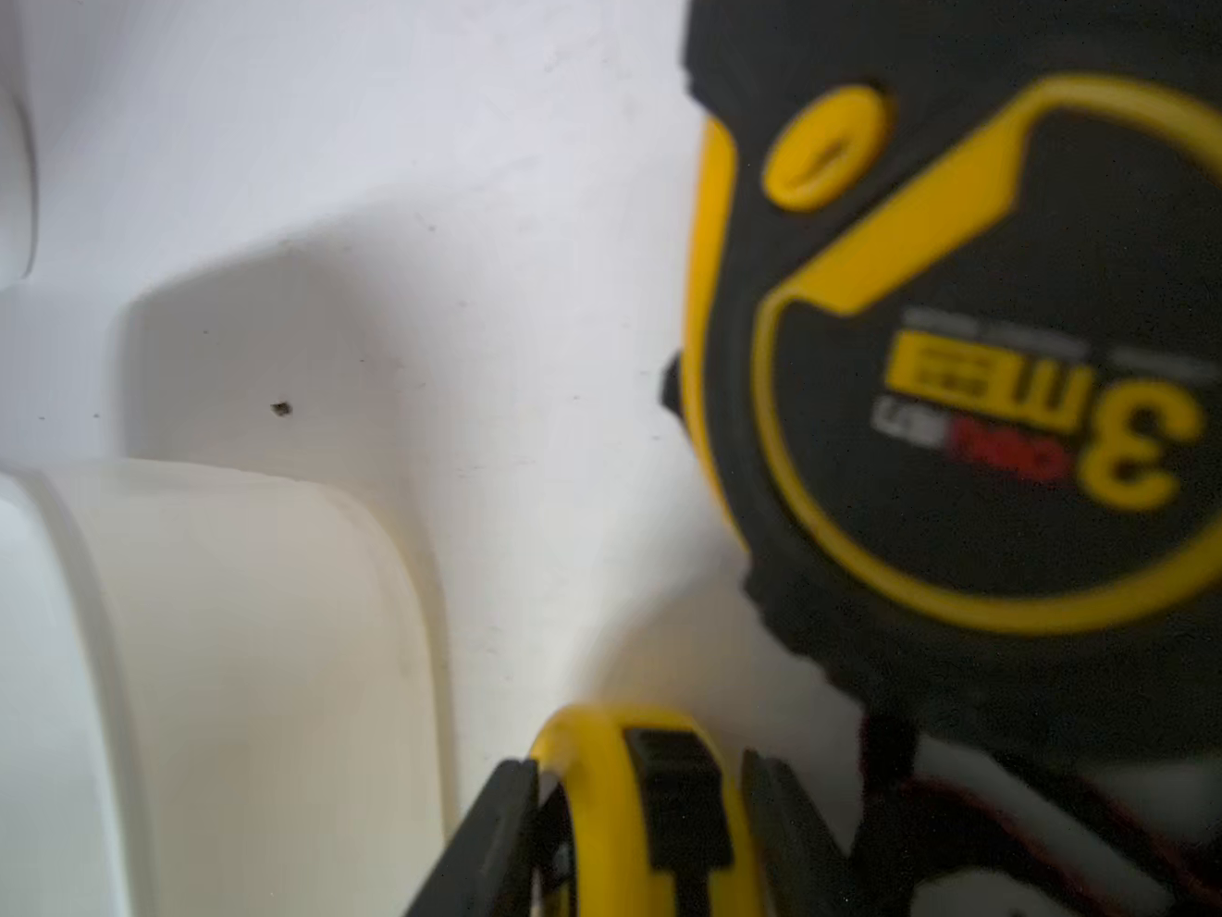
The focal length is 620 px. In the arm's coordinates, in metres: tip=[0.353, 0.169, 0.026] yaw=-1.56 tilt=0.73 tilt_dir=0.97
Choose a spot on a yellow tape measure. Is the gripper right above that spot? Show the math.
Yellow tape measure: pixel (648, 848)
Going straight down, the gripper lands at: (640, 789)
Error right in the image: about 0.009 m
Error up in the image: about 0.002 m
Image right, in the arm's axes = (cos(yaw), sin(yaw)) = (cos(-1.56), sin(-1.56)) = (0.011, -1.000)
Image up, in the arm's axes = (-sin(yaw), cos(yaw)) = (1.000, 0.011)
Move = error right * image right + error up * image up = 0.009 * (0.011, -1.000) + 0.002 * (1.000, 0.011) = (0.002, -0.009) m
Target = tip + move = (0.353, 0.169) + (0.002, -0.009) = (0.355, 0.160) m
Distance to move = sqrt(0.002^2 + (-0.009)^2) = 0.009 m
Lined up (within 0.02 m)? 0.009 < 0.02, so yes
